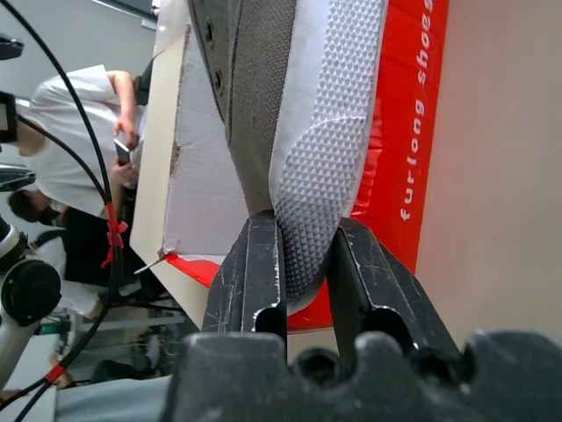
Q: I want to know how far the spot at [426, 256] is from the spot at [426, 18]. In centimetres, please.
A: 11.0
Q: I want to know how far the spot at [442, 103] is from the spot at [560, 337]. In centimetres, please.
A: 10.2
Q: I want to know how far the spot at [299, 189] is from the spot at [299, 154]. In centimetres, please.
A: 0.8
Q: By how much does the camera's distance to the spot at [426, 256] exceed its distance to the spot at [299, 154]? In centimetres, please.
A: 8.3
Q: Compare the spot at [560, 337] with the spot at [426, 18]: which one is closer to the camera?
A: spot at [560, 337]
